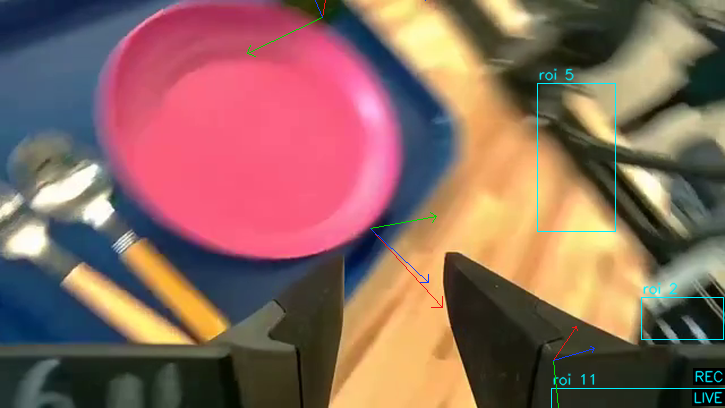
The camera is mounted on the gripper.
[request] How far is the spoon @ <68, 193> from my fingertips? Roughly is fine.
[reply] 27 cm.
